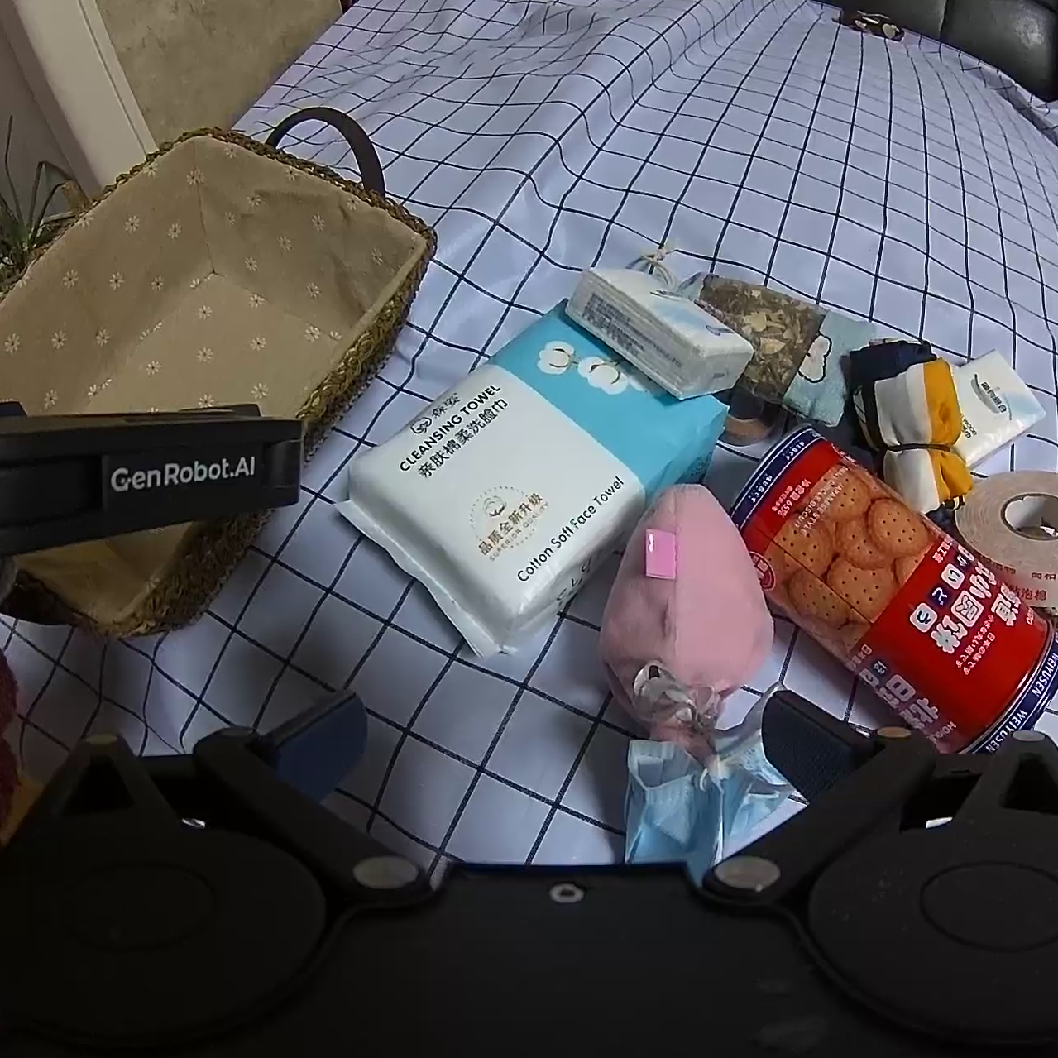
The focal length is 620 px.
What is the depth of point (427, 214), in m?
0.33
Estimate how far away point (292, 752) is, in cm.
10.0
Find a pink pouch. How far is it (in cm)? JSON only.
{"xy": [685, 640], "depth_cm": 20.5}
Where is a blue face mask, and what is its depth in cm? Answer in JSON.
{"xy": [689, 808], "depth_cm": 17.9}
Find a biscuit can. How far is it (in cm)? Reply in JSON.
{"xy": [960, 658], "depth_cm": 19.1}
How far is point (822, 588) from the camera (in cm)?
22.1
